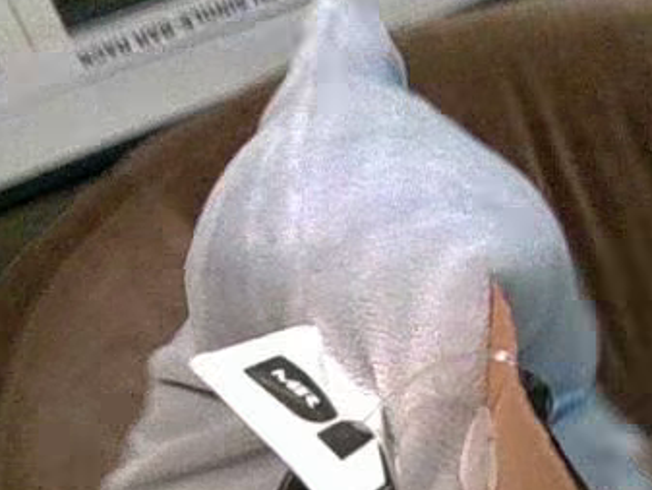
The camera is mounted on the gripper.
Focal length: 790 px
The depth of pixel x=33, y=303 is 0.603 meters.
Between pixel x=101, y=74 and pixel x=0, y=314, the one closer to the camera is pixel x=0, y=314.
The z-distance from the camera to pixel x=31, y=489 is 0.509 meters.
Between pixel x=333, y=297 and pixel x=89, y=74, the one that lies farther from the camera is pixel x=89, y=74.
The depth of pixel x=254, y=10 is 1.111 meters.
